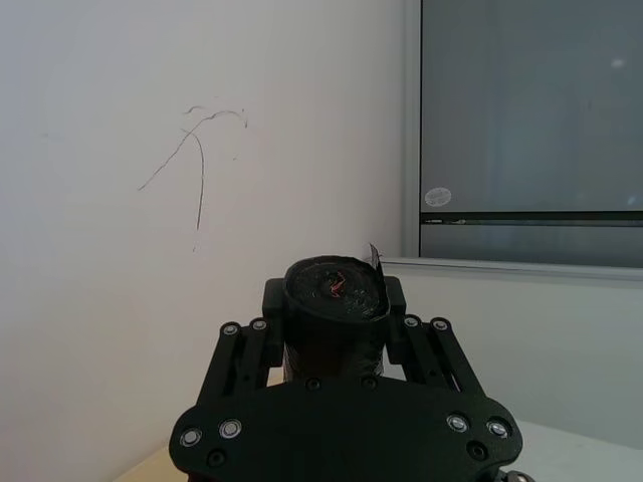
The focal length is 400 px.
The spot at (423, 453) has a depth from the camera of 0.099 meters.
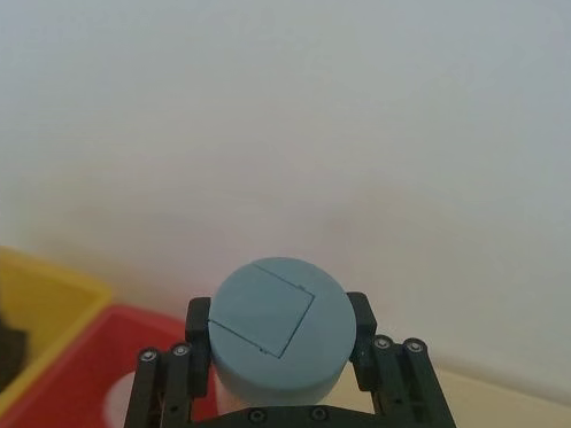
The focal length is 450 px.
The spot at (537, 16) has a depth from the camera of 0.195 meters.
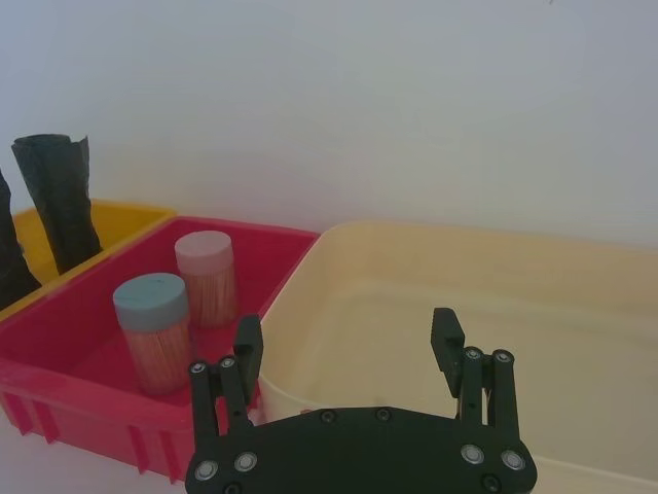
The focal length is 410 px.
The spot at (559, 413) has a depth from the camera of 0.297 meters.
